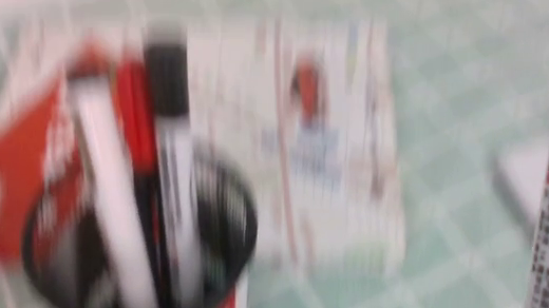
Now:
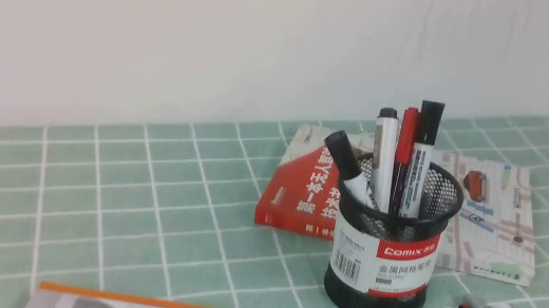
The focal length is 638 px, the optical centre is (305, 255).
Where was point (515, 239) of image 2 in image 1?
[373, 192]
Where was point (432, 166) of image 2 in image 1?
[198, 157]
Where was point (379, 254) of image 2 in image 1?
out of view
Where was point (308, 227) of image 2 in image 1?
hidden
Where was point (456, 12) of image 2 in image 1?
out of view
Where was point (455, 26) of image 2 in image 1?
out of view
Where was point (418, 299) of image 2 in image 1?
out of view
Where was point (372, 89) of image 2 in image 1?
out of view
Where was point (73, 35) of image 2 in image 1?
out of view
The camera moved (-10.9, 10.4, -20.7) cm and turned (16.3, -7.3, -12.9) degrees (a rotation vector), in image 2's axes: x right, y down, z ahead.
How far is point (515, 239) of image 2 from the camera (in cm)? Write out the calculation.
Same point in image 1: (373, 192)
Lens distortion: small
With the camera's turn undone = (373, 192) rotated by (-16.3, 7.3, 12.9) degrees = (450, 402)
Parallax in y = 402 - 239 = 163 px
Pixels from centre = 402 - 255 = 147 px
Depth = (focal length × move down - pixels from centre × move ahead) / parallax = (638 × 10.4 - 147 × (-20.7)) / 163 = (6635.2 - (-3042.9)) / 163 = 9678.1 / 163 = 59.4 cm
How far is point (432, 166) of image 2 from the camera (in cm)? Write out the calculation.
Same point in image 1: (198, 157)
Lens distortion: small
With the camera's turn undone = (198, 157) rotated by (-16.3, 7.3, 12.9) degrees = (284, 327)
Parallax in y = 327 - 166 = 161 px
Pixels from centre = 327 - 255 = 72 px
Depth = (focal length × move down - pixels from centre × move ahead) / parallax = (638 × 10.4 - 72 × (-20.7)) / 161 = (6635.2 - (-1490.4)) / 161 = 8125.6 / 161 = 50.5 cm
